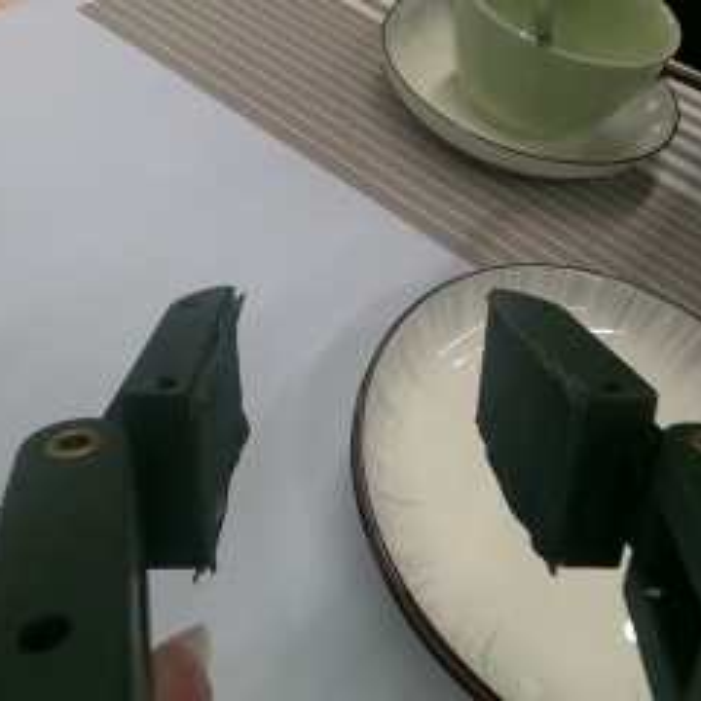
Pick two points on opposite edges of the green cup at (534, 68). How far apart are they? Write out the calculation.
Actual size ≈ 10.2 cm
Edges: (457, 68), (661, 68)
Apparent size = 661 − 457 = 204 px
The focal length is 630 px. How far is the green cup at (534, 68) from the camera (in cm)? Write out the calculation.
Depth = focal length × actual size ÷ apparent size = 630 × 10.2 ÷ 204 = 31.5 cm
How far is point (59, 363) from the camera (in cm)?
24.4
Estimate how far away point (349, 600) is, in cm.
21.0
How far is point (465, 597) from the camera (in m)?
0.202
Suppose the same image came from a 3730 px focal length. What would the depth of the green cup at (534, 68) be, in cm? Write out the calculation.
Depth = focal length × actual size ÷ apparent size = 3730 × 10.2 ÷ 204 = 186.5 cm
